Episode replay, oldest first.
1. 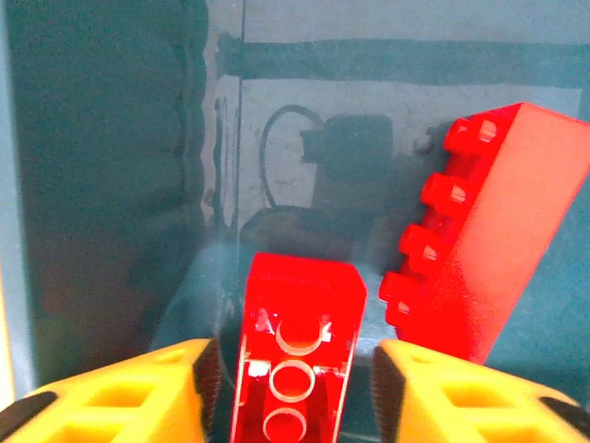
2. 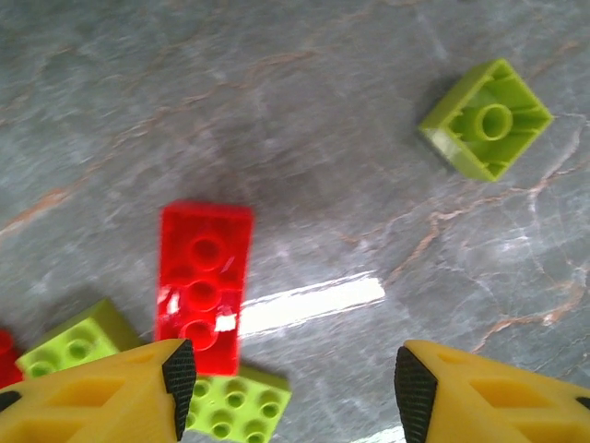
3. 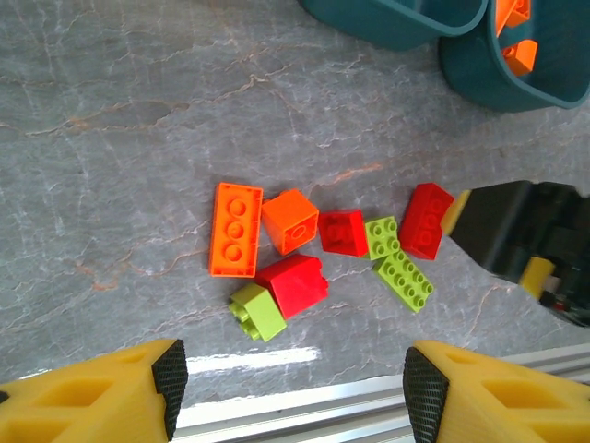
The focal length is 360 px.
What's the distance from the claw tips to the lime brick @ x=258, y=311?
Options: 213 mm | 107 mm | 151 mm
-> 151 mm
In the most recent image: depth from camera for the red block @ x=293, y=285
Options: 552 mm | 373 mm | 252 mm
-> 252 mm
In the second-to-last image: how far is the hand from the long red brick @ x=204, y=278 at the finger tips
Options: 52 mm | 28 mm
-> 52 mm
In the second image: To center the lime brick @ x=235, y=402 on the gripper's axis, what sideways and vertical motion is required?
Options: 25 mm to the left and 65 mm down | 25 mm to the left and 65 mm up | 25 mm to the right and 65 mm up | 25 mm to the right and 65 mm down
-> 25 mm to the left and 65 mm down
